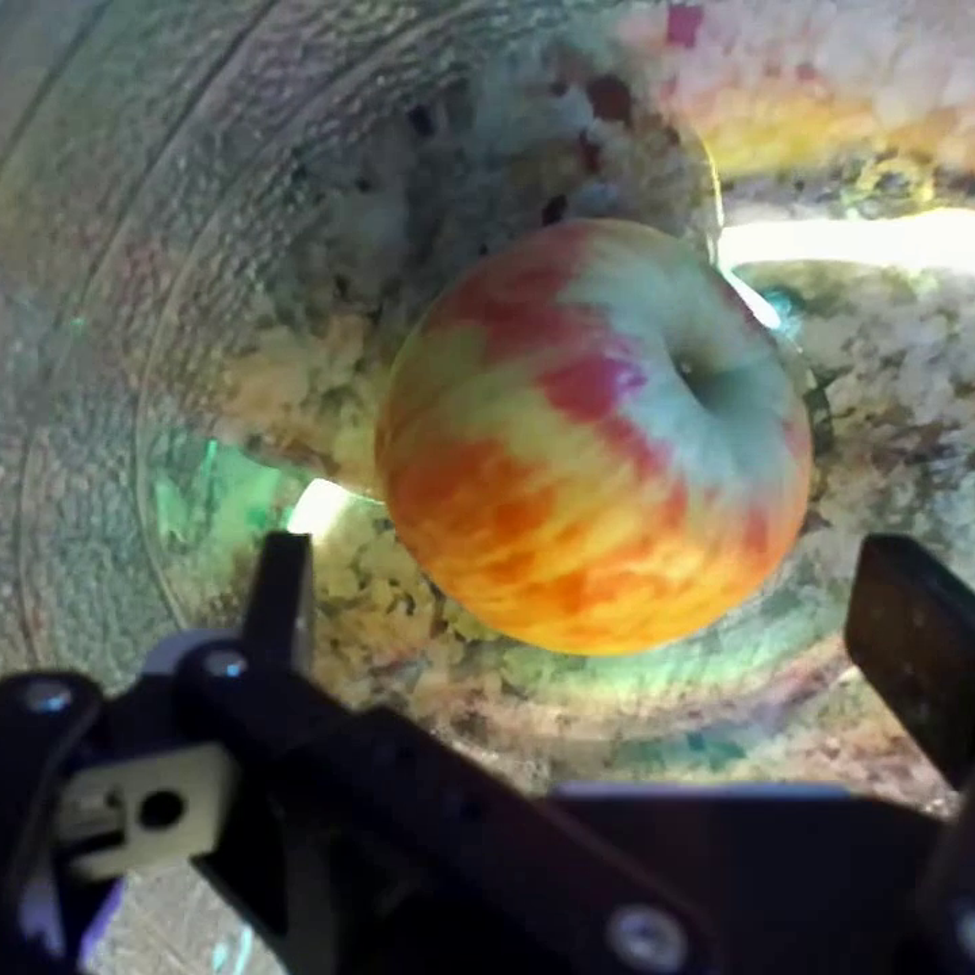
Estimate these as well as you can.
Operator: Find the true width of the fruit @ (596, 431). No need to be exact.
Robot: about 7 cm
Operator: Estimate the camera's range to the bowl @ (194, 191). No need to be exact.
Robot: about 18 cm
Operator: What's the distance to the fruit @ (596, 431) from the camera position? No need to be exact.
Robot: about 16 cm
